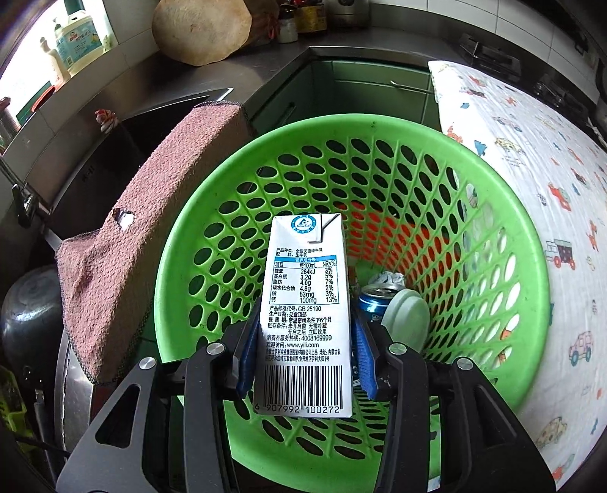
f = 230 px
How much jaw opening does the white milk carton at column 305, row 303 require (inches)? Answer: 1.6 inches
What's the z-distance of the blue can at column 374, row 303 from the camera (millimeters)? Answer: 232 millimeters
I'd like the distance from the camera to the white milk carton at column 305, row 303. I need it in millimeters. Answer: 103 millimeters
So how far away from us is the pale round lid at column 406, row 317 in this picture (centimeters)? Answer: 20.9 centimeters
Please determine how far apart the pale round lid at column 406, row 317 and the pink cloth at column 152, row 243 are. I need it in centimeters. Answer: 25.8 centimeters
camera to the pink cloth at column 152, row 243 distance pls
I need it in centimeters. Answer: 18.9 centimeters
